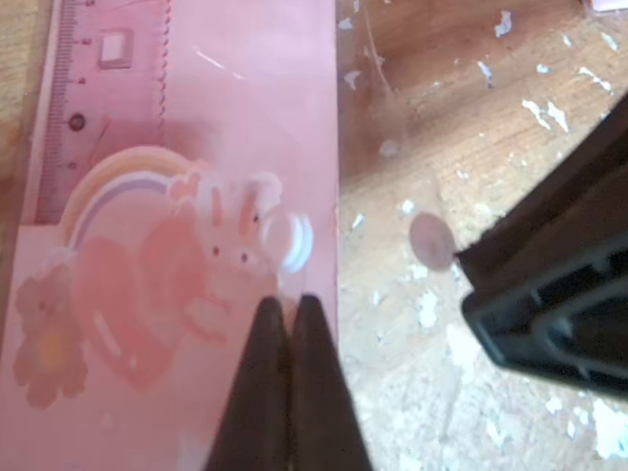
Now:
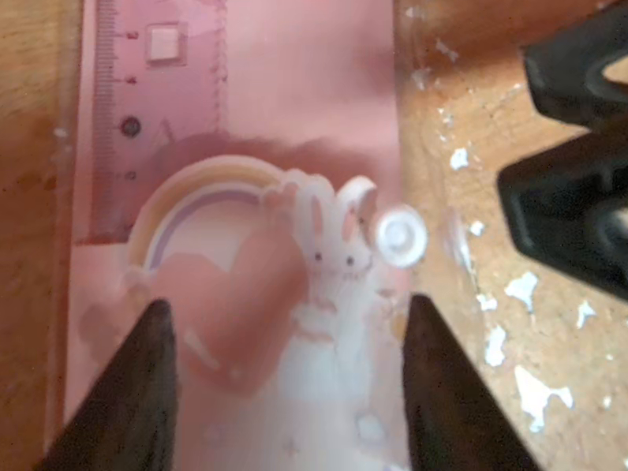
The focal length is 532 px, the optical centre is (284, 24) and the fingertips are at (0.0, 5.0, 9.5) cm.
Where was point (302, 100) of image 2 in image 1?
[241, 95]
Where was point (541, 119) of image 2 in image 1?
[458, 111]
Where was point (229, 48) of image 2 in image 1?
[171, 50]
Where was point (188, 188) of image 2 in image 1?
[111, 175]
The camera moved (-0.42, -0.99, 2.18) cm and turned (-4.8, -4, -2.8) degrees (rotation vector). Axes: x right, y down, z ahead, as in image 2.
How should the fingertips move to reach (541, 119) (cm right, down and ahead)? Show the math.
Same point in image 1: (458, 111)
Lens distortion: small
With the camera's turn undone = (458, 111) rotated by (4.8, 4, 2.8) degrees = (494, 77)
Shift in x = 494 - 541 = -47 px
Pixels from centre = 494 - 284 = 210 px
Depth = (focal length * move right - pixels from centre * move ahead) / shift = (532 * (-0.42) - 210 * 2.18) / (-47) = (-223.44 - 457.8) / (-47) = -681.24 / (-47) = 14.5 cm
Right of the camera ≈ 7.0 cm
Down from the camera ≈ 2.4 cm
From the fingertips = (right, down, depth) - fingertips = (7.0, 2.4, 14.5) - (0.0, 5.0, 9.5) = (7.0, -2.6, 5.0) cm
Between the fingers? no
